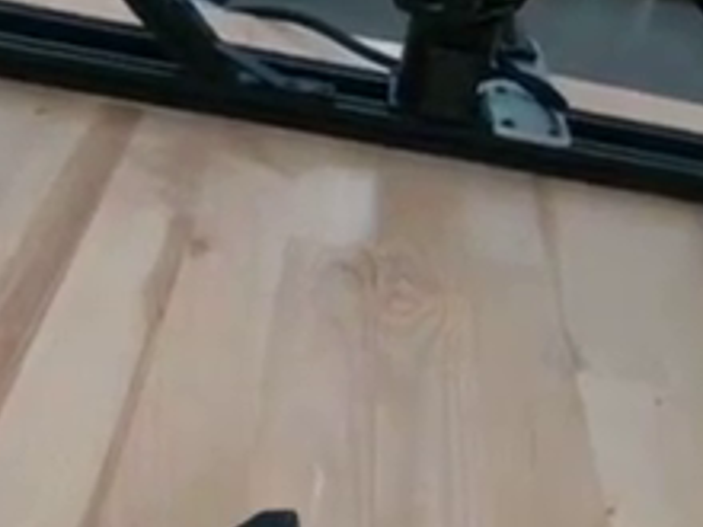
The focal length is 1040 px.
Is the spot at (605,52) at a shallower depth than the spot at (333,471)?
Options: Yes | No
No
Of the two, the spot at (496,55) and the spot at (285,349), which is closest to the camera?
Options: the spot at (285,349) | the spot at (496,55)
the spot at (285,349)
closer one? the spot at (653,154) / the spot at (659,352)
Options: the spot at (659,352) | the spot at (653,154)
the spot at (659,352)
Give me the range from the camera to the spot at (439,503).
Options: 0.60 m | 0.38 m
0.38 m
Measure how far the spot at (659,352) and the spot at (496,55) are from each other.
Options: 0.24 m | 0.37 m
0.24 m
